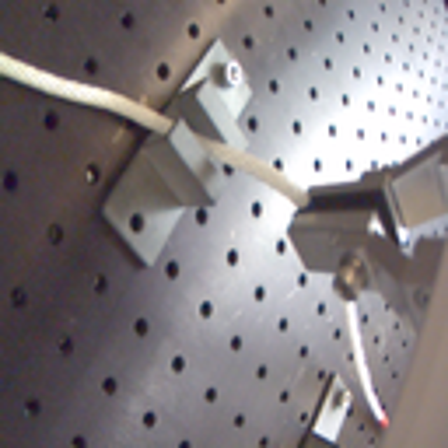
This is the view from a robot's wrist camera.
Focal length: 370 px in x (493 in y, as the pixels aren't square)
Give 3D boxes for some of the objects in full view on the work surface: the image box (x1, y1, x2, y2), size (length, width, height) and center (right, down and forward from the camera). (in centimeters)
small metal bracket: [102, 42, 252, 266]; [8.7, 3.0, 2.9]; [-1.2, -2.7, 15.7] cm

